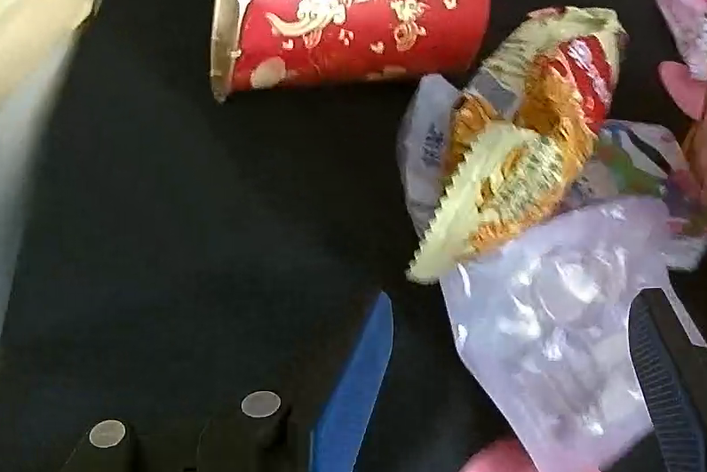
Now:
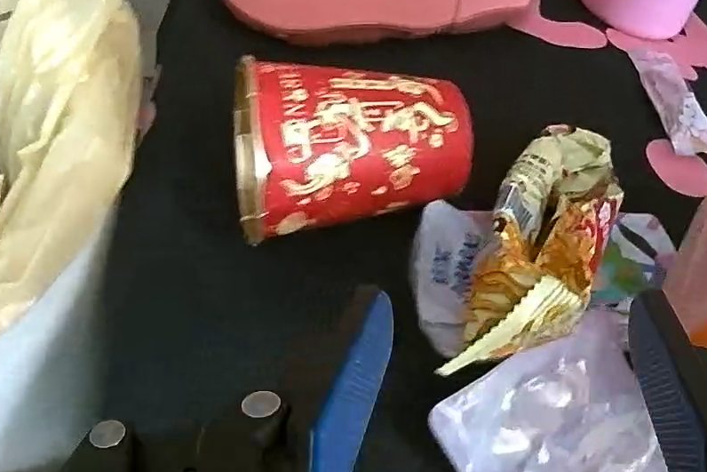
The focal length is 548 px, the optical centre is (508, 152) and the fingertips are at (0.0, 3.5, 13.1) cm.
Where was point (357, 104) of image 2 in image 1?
out of view
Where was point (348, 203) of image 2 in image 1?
[339, 56]
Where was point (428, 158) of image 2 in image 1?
[438, 20]
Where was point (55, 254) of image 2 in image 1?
out of view
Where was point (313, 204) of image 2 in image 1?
[298, 49]
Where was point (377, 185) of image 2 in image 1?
[376, 39]
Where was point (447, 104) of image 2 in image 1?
out of view
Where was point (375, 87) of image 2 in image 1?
out of view
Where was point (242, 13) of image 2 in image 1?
out of view
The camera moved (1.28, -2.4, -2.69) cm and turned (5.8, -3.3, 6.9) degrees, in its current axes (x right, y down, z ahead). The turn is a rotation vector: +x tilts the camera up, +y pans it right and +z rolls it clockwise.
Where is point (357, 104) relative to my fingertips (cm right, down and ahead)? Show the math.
In image 1: out of view, so can't triangulate
Estimated depth ≈ 18.3 cm
Right of the camera ≈ -5.2 cm
Down from the camera ≈ -1.7 cm
Offset = (right, down, depth) - fingertips = (-5.2, -1.7, 18.3) - (0.0, 3.5, 13.1) = (-5.2, -5.2, 5.2) cm
If I closed now, would that point be between the fingertips? no
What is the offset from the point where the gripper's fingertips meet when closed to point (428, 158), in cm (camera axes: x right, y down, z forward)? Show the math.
In image 1: (438, 20)
Lens distortion: small
Without the rotation = (438, 20) rotated by (-5.8, 3.3, -6.9) degrees = (459, 85)
Parallax in y = 85 - 158 = -73 px
Pixels from centre = 85 - 152 = -67 px
Depth = (focal length * move down - pixels from centre * move ahead) / parallax = (548 * (-2.4) - (-67) * (-2.69)) / (-73) = (-1315.2 - 180.23) / (-73) = -1495.43 / (-73) = 20.5 cm
Right of the camera = (x - centre x) * depth / focal length = (428 - 508) * 20.5 / 548 = -3.0 cm
Down from the camera = (y - centre y) * depth / focal length = (158 - 152) * 20.5 / 548 = 0.2 cm
Offset = (right, down, depth) - fingertips = (-3.0, 0.2, 20.5) - (0.0, 3.5, 13.1) = (-3.0, -3.3, 7.4) cm
If I closed now, would that point be between the fingertips? no
